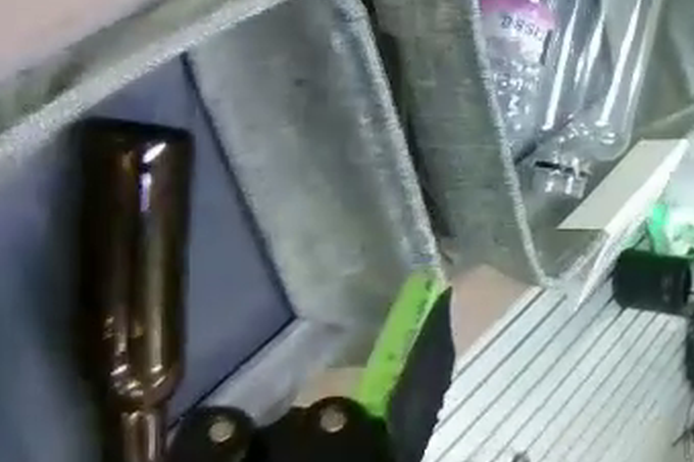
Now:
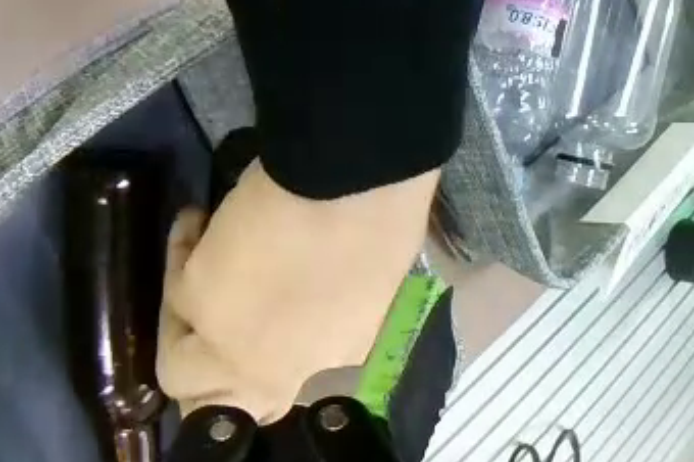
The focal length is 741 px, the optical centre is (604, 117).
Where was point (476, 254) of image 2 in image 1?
[460, 257]
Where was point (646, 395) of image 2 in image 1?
[593, 422]
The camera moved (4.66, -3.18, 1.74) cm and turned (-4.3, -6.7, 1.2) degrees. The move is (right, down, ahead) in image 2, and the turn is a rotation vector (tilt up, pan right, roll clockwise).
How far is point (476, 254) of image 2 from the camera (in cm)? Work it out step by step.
Match in image 1: (460, 257)
Lens distortion: small
Corrected for the turn = (460, 257) rotated by (4.3, 6.7, -1.2) degrees = (552, 200)
Shift in x = 552 - 476 = 76 px
Pixels from centre = 552 - 604 = -52 px
Depth = (focal length * move right - pixels from centre * move ahead) / shift = (741 * 4.66 - (-52) * 1.74) / 76 = (3453.06 - (-90.48)) / 76 = 3543.54 / 76 = 46.6 cm
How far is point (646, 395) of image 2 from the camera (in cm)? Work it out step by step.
Match in image 1: (593, 422)
Lens distortion: too large to triangulate
Estimated depth: about 88.2 cm
